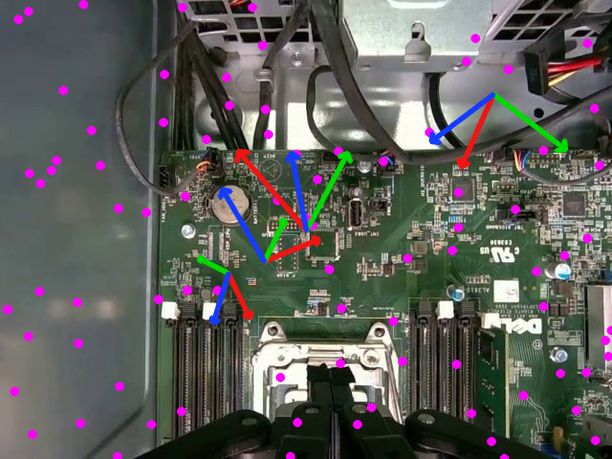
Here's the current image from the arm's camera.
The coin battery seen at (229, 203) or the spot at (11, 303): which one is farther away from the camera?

the coin battery seen at (229, 203)

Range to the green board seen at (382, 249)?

200 millimeters

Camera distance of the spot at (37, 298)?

120 millimeters

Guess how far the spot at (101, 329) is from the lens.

157 millimeters

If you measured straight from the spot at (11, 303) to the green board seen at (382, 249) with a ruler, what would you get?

156 millimeters

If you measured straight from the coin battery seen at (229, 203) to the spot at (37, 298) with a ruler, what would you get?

98 millimeters

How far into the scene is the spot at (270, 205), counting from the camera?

203 millimeters

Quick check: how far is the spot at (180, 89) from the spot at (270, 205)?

90 millimeters

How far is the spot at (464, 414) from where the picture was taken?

192 millimeters

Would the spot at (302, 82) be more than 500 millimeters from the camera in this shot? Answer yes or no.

no

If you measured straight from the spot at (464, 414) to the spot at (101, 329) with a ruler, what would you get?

178 millimeters

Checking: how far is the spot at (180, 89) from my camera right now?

221 millimeters

